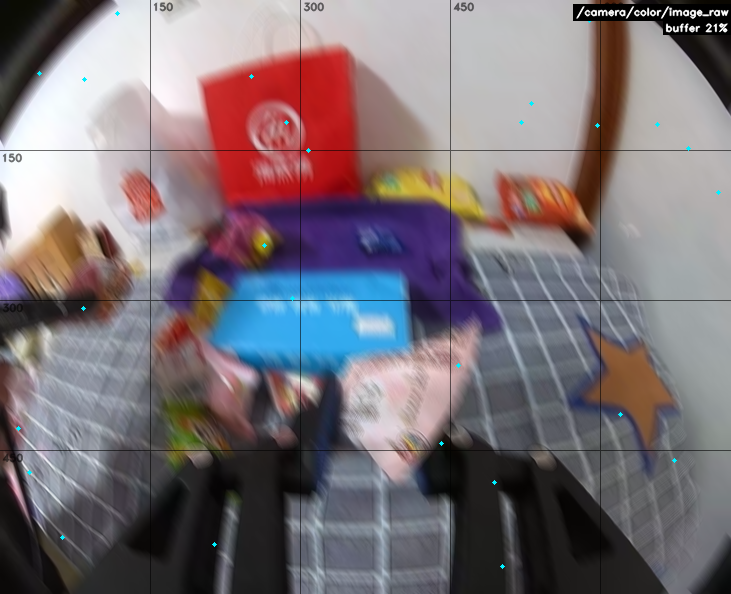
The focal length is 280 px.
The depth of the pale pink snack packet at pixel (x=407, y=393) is 8 cm.
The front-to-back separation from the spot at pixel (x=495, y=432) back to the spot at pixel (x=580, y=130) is 17 cm.
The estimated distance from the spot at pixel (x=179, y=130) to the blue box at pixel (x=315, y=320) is 45 cm.
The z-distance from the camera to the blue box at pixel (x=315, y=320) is 20 cm.
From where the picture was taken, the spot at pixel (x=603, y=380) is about 20 cm away.
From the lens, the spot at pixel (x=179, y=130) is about 33 cm away.
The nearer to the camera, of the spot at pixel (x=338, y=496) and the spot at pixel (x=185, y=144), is the spot at pixel (x=338, y=496).
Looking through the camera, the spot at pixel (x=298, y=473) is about 7 cm away.
